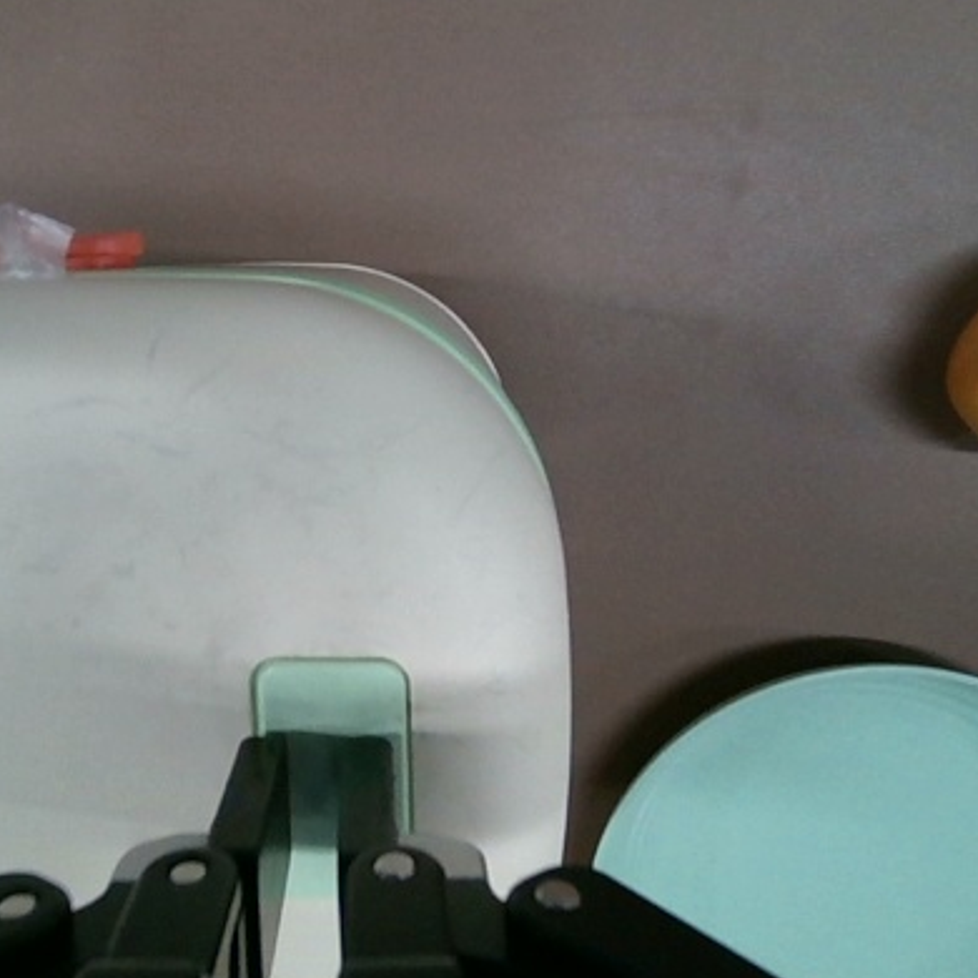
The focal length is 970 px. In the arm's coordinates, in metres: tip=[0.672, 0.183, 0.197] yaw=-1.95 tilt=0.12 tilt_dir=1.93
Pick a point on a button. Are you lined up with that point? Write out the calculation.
Button: at (327, 710)
Where the gripper would land: (331, 751)
Error right in the picture ≈ 0.000 m
Error up in the picture ≈ 0.006 m
Picture right, in the arm's axes = (cos(yaw), sin(yaw)) = (cos(-1.95), sin(-1.95)) = (-0.370, -0.929)
Picture up, in the arm's axes = (-sin(yaw), cos(yaw)) = (0.929, -0.370)
Move = error right × picture right + error up × picture up = 0.000 × (-0.370, -0.929) + 0.006 × (0.929, -0.370) = (0.006, -0.002) m
New position = tip + move = (0.672, 0.183) + (0.006, -0.002) = (0.678, 0.181) m
Length of the move = √(0.006² + (-0.002)²) = 0.006 m
Lined up (within 0.02 m)? 0.006 < 0.02, so yes
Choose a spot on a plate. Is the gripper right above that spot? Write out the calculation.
Plate: at (878, 851)
Where the gripper would land: (331, 751)
Error right in the picture ≈ 0.172 m
Error up in the picture ≈ -0.142 m
Picture right, in the arm's axes = (cos(yaw), sin(yaw)) = (cos(-1.95), sin(-1.95)) = (-0.370, -0.929)
Picture up, in the arm's axes = (-sin(yaw), cos(yaw)) = (0.929, -0.370)
Move = error right × picture right + error up × picture up = 0.172 × (-0.370, -0.929) + (-0.142) × (0.929, -0.370) = (-0.196, -0.107) m
New position = tip + move = (0.672, 0.183) + (-0.196, -0.107) = (0.476, 0.076) m
Length of the move = √((-0.196)² + (-0.107)²) = 0.223 m
Lined up (within 0.02 m)? 0.223 ≥ 0.02, so no
